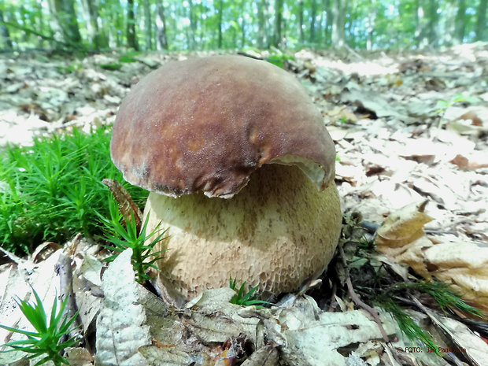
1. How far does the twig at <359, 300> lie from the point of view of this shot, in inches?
approximately 6.4 inches
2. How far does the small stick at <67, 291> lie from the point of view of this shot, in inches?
approximately 5.8 inches
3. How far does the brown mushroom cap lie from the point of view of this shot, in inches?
approximately 5.3 inches
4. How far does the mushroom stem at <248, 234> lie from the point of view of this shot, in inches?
approximately 6.2 inches
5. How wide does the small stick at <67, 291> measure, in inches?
approximately 0.2 inches
